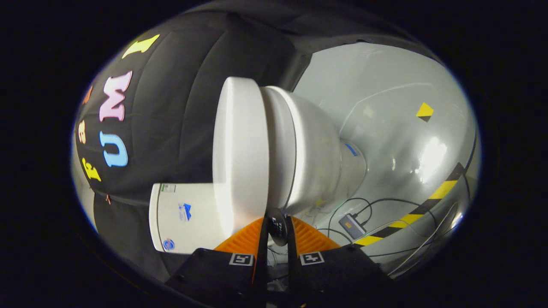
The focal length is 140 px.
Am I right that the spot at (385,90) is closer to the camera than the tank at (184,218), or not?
yes
